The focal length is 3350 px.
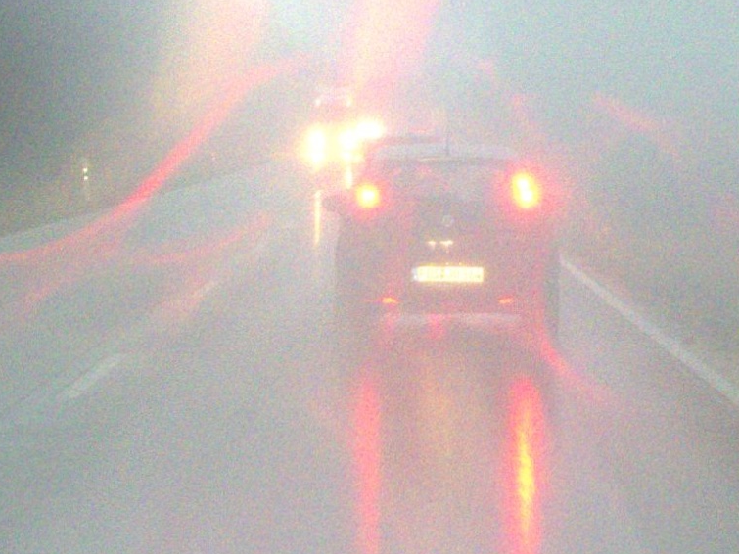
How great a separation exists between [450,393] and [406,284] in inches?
32.9

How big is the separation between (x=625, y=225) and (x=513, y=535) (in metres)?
2.32

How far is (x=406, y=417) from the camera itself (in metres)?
23.8

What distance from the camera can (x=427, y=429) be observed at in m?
23.8

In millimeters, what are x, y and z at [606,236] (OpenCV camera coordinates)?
(1685, -286, 23846)

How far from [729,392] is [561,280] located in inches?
190

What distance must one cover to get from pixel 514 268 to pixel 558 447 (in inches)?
51.2

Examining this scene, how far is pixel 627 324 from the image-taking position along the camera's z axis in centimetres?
2388

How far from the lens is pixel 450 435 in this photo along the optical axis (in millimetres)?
23776

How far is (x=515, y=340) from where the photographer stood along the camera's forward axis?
2379 cm

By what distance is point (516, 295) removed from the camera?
78.2ft

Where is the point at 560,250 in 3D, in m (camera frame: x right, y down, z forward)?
(1.35, -0.19, 23.76)

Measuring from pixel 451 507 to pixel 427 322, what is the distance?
131cm

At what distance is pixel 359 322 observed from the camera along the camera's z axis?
23.8 m

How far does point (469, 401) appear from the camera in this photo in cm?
2378

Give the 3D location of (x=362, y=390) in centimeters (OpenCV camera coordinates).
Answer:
(-5, 80, 2391)

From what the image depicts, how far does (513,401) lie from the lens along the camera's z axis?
23775mm

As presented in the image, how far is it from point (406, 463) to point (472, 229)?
171 centimetres
